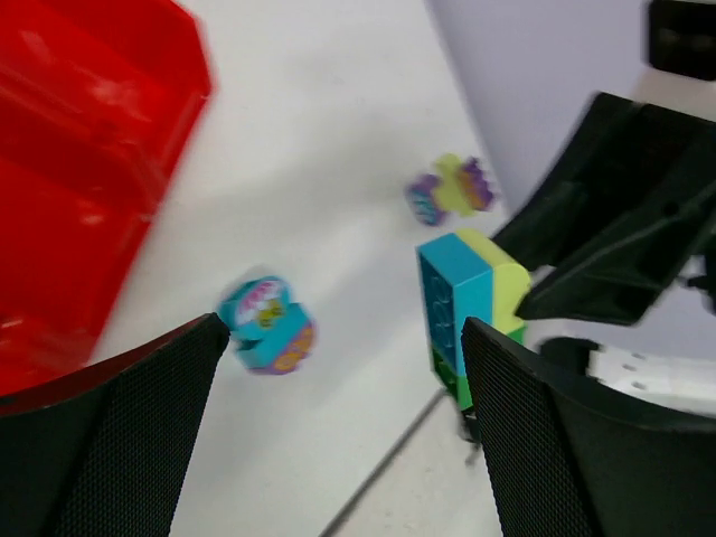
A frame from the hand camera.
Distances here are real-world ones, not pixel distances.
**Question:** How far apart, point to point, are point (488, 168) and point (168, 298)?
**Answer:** Estimated: 60.4 cm.

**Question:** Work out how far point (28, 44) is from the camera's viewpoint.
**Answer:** About 29.9 cm from the camera.

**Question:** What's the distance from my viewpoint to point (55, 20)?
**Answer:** Close to 31.1 cm.

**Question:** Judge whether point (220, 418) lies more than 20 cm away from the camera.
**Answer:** Yes.

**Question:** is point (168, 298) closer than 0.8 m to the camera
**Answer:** Yes.

